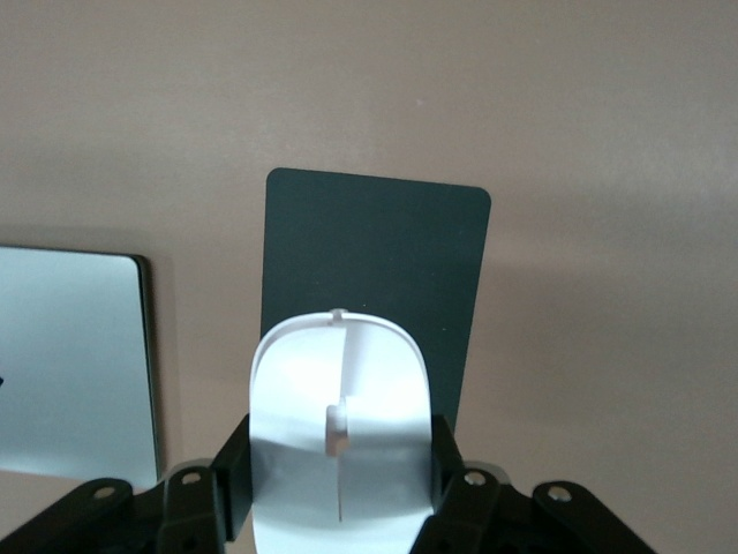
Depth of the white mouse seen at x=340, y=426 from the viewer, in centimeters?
13.0 centimeters, roughly.
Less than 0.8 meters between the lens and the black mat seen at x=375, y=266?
yes
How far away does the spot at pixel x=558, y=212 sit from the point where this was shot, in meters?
Close to 0.315 meters.
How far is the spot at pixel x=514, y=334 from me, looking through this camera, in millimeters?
It's roughly 338 millimeters from the lens.
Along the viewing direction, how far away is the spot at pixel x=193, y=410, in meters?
It's roughly 0.387 meters from the lens.
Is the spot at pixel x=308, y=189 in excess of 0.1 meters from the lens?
yes
